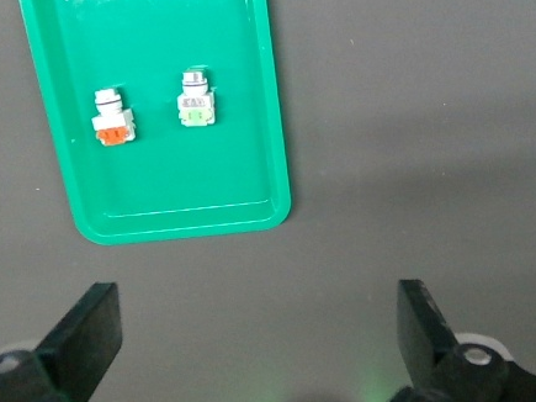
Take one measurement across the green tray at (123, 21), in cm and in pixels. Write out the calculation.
True span ≈ 26.4 cm
Edge pixels: (45, 108), (275, 79)
Span in the image = √((275 - 45)² + (108 - 79)²) = 232 px
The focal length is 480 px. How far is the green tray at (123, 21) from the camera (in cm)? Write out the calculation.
Distance from the camera = focal length · true span / span in the image = 480 · 26.4 / 232 = 54.6 cm
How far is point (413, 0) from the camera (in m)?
0.53
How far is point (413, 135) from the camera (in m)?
0.57
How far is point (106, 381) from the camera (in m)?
0.67
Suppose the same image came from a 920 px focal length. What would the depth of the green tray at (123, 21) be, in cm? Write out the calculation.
Distance from the camera = focal length · true span / span in the image = 920 · 26.4 / 232 = 104.7 cm
